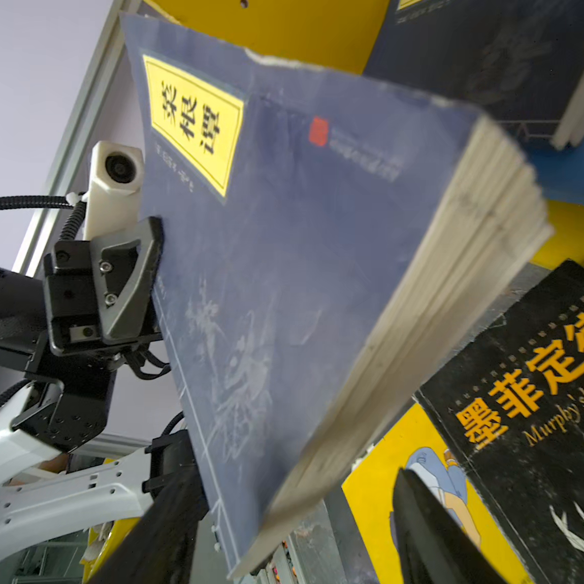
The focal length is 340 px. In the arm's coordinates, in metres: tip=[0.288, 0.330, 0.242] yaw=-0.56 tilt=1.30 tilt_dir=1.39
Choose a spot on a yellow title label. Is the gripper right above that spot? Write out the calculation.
Yellow title label: at (197, 122)
Spot straight below the gripper: (290, 489)
Error right in the image ≈ 0.007 m (measured in the arm's xy plane; from this camera angle, the point appears left of the landing spot)
Error up in the image ≈ 0.114 m
Image right, in the arm's axes = (cos(yaw), sin(yaw)) = (cos(-0.56), sin(-0.56)) = (0.847, -0.531)
Image up, in the arm's axes = (-sin(yaw), cos(yaw)) = (0.531, 0.847)
Move = error right · image right + error up · image up = 0.007 · (0.847, -0.531) + 0.114 · (0.531, 0.847) = (0.066, 0.093) m
Target = tip + move = (0.288, 0.330) + (0.066, 0.093) = (0.354, 0.423) m
Length of the move = √(0.066² + 0.093²) = 0.114 m
Lined up (within 0.02 m)? 0.114 ≥ 0.02, so no
